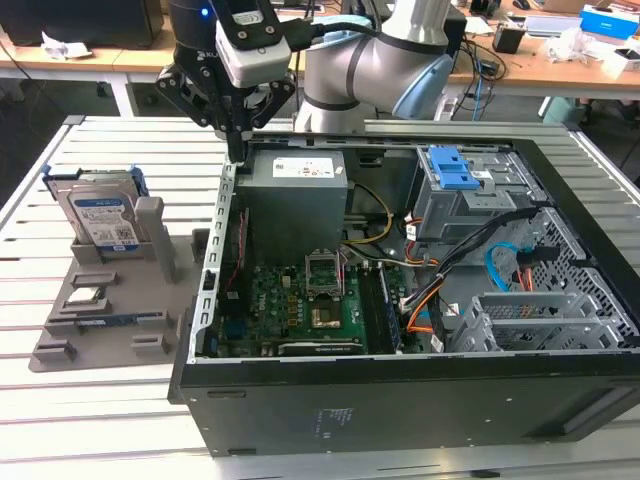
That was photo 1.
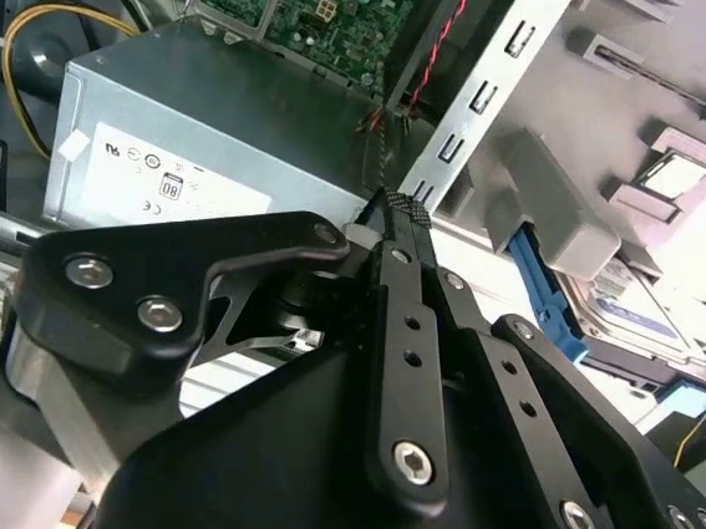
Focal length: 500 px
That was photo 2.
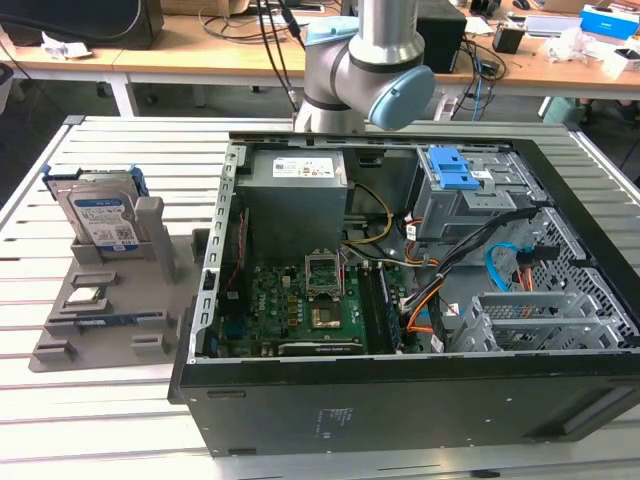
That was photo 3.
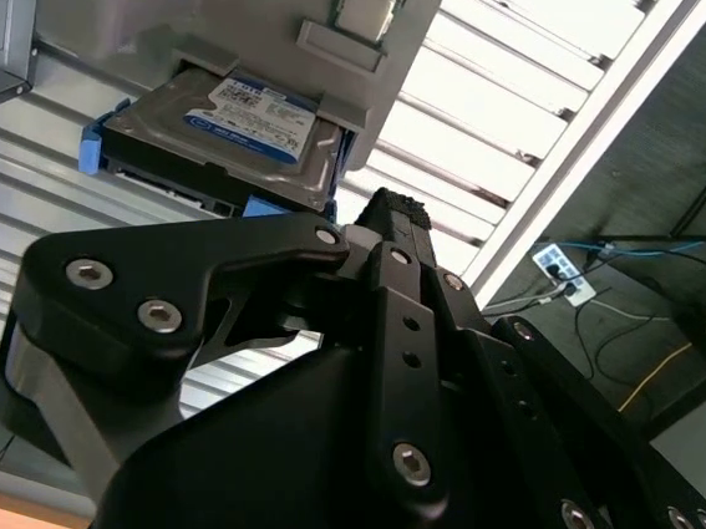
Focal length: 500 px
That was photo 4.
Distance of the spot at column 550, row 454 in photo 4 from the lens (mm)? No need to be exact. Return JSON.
{"result_mm": 76}
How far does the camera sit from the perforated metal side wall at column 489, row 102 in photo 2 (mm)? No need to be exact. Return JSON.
{"result_mm": 174}
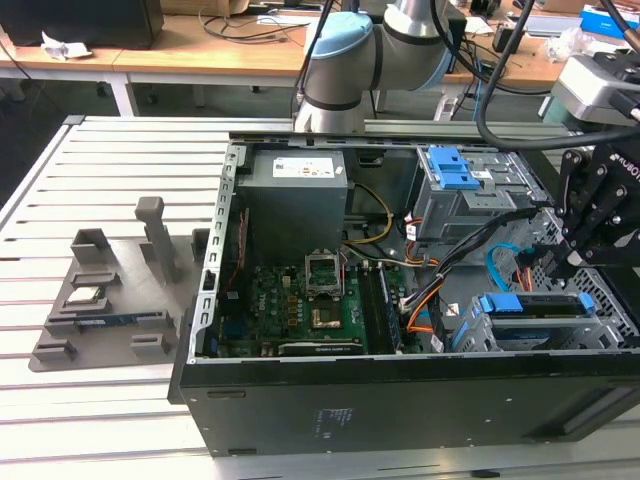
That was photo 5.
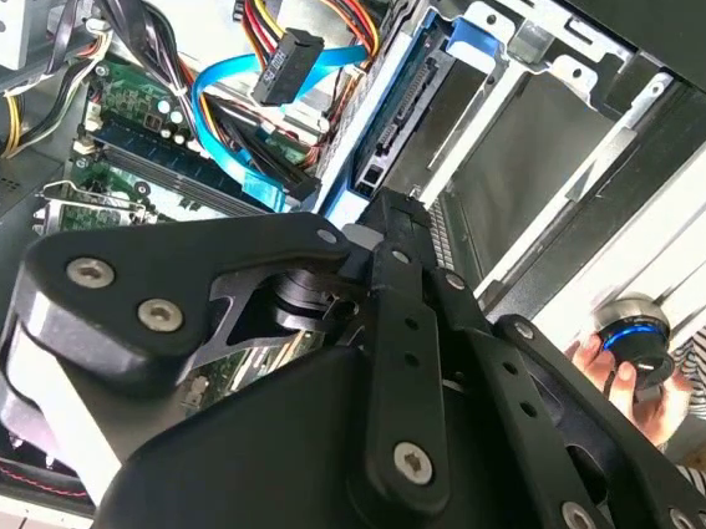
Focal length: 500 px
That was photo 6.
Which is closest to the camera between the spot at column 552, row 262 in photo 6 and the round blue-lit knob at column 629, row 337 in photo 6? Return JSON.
{"result": "spot at column 552, row 262 in photo 6"}
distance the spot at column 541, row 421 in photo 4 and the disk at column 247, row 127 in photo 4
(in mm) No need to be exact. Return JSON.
{"result_mm": 221}
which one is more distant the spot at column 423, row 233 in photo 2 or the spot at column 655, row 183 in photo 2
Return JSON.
{"result": "spot at column 655, row 183 in photo 2"}
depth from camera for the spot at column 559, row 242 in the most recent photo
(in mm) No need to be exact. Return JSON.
{"result_mm": 188}
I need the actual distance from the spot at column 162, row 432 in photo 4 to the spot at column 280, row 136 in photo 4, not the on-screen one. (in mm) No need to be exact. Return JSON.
{"result_mm": 225}
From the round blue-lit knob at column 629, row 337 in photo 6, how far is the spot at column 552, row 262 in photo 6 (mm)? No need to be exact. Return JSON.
{"result_mm": 271}
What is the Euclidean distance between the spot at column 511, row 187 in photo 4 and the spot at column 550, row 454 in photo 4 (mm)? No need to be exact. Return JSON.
{"result_mm": 330}
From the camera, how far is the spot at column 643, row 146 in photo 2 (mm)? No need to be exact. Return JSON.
{"result_mm": 346}
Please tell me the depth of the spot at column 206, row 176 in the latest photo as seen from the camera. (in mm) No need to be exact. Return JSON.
{"result_mm": 325}
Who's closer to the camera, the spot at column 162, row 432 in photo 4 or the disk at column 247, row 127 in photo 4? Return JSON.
{"result": "spot at column 162, row 432 in photo 4"}
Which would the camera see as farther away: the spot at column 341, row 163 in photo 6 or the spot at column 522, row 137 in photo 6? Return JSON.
{"result": "spot at column 522, row 137 in photo 6"}
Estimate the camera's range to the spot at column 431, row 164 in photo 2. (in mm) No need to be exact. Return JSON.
{"result_mm": 191}
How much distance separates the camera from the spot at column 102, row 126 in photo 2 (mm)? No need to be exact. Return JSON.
{"result_mm": 204}
